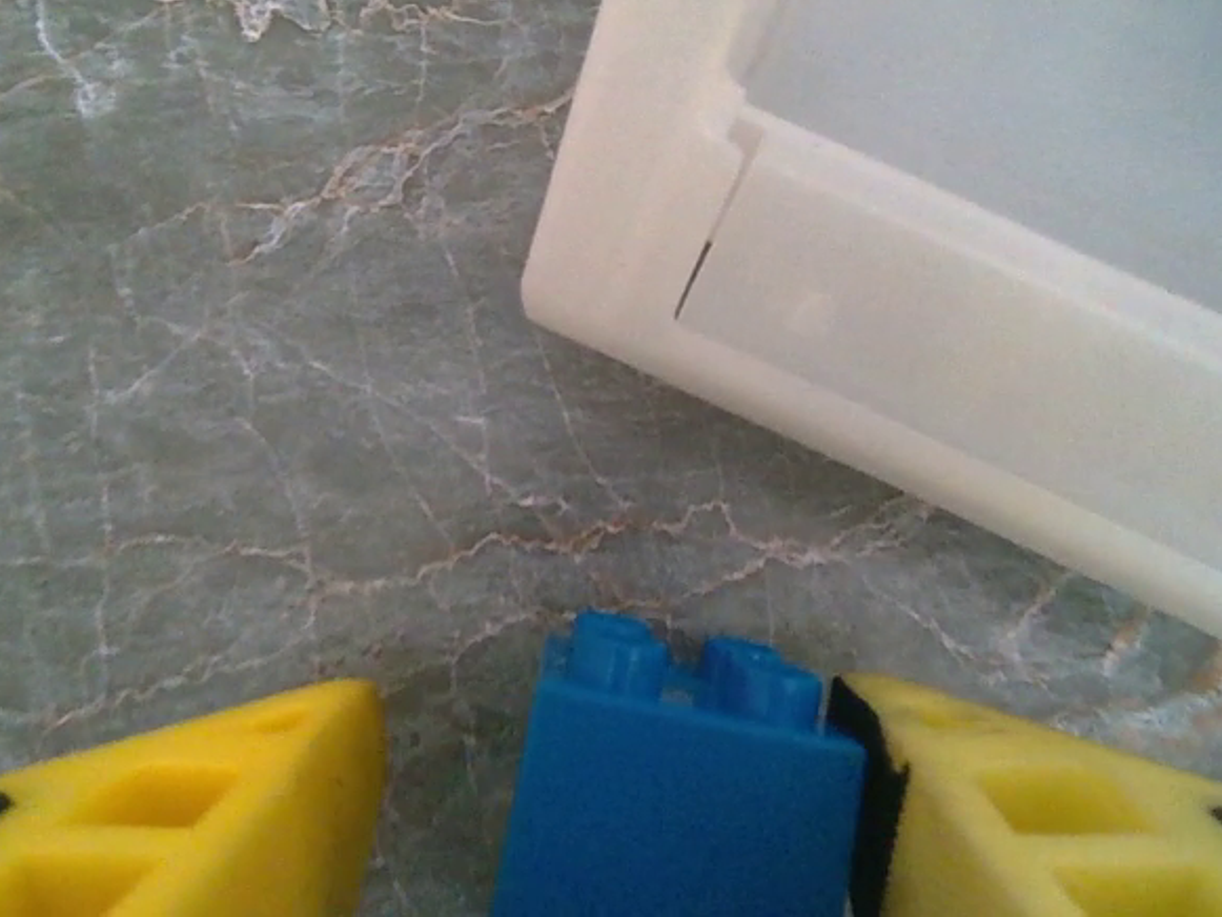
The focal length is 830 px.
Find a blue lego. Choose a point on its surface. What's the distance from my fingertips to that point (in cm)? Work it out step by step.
Where the fingertips would meet: pixel (595, 720), depth: about 9.4 cm
Blue lego: pixel (669, 793), depth: about 7.6 cm
Forward = object depth - fingertip depth = 7.6 - 9.4 = -1.8 cm
Right of the fingertips: about 0.7 cm
Down from the fingertips: about 0.0 cm
Distance = sqrt(forward^2 + right^2 + down^2) = sqrt((-1.8)^2 + 0.7^2 + 0.0^2) = 1.9 cm
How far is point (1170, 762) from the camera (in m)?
0.107
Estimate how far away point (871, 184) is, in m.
0.069
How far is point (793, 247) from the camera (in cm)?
7.2
